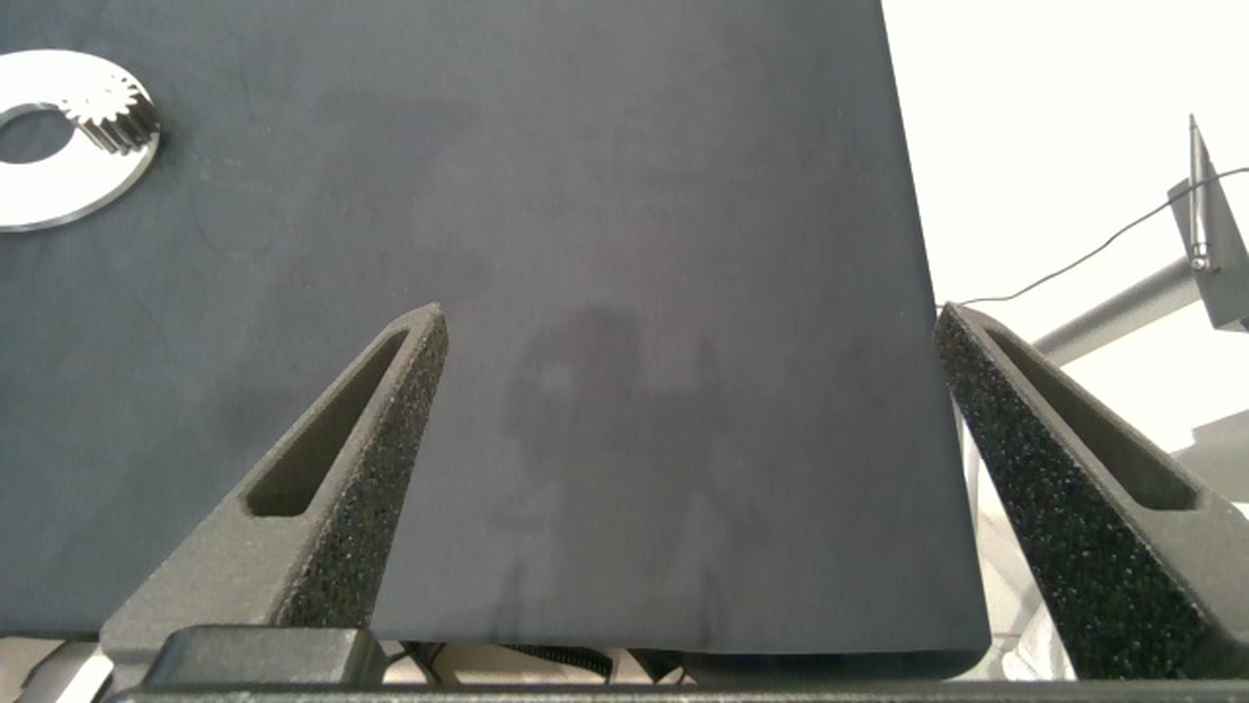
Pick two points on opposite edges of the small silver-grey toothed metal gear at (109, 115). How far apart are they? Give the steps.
Real size ≈ 4.0 cm
Edges: (90, 135), (137, 88)
Size in pixels = √((137 - 90)² + (135 - 88)²) = 66 px
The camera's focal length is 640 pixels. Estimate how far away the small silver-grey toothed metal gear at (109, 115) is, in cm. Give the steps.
Distance = focal length · real size / size in pixels = 640 · 4.0 / 66 = 38.8 cm
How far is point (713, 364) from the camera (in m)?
0.403
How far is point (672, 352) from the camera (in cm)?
40.3
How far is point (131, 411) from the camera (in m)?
0.350
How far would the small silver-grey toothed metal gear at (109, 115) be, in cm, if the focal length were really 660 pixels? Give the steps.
Distance = focal length · real size / size in pixels = 660 · 4.0 / 66 = 40.0 cm
